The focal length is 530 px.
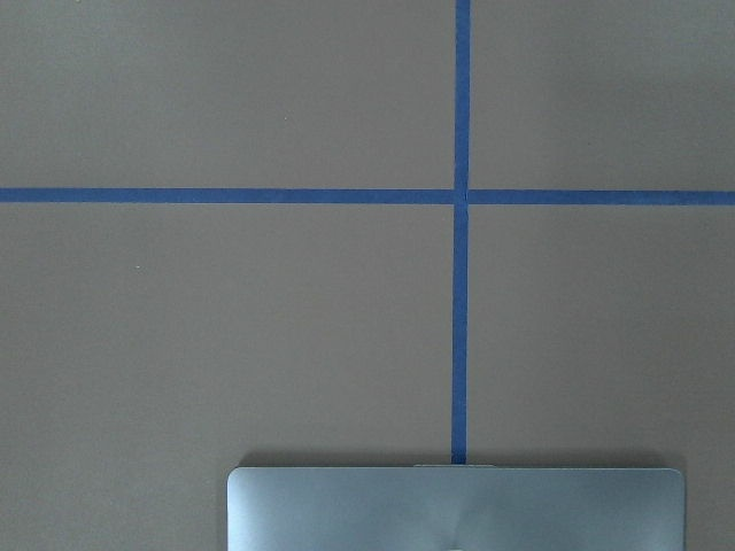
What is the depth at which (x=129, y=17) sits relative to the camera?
369 millimetres

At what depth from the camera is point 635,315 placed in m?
0.366

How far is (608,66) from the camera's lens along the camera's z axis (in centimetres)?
36.2

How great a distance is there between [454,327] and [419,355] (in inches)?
1.21

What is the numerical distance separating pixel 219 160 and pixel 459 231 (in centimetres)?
17.3

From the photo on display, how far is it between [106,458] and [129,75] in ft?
0.886

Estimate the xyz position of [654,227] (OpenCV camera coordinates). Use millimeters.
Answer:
(196, -34, 365)

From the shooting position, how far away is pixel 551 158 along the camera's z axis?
365 mm

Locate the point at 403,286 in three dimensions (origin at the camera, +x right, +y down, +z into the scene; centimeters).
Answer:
(2.5, 0.6, 37.0)

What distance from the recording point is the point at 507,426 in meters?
0.370

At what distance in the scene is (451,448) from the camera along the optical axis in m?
0.371

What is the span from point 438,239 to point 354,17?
163mm

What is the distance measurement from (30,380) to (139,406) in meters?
0.080

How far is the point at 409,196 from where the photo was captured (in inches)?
14.48

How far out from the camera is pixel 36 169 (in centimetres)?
37.3

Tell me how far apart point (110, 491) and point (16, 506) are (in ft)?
0.230

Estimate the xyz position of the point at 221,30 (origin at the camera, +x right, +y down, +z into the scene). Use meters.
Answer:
(-0.101, -0.171, 0.368)

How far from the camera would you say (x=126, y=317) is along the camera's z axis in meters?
0.374
